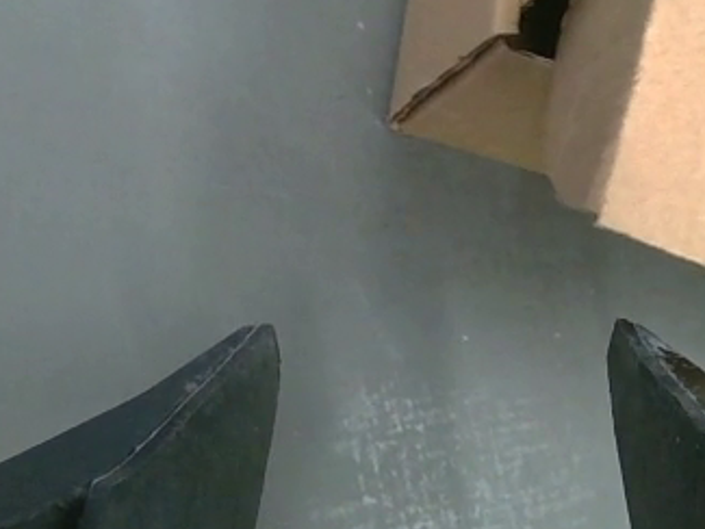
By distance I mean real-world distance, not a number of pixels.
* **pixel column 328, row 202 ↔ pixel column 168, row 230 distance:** 4.0 cm
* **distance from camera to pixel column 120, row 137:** 20.0 cm
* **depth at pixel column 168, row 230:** 19.9 cm
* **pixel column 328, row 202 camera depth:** 21.3 cm
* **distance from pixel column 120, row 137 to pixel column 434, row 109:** 7.3 cm
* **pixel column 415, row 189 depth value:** 22.2 cm
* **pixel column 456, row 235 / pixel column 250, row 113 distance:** 6.2 cm
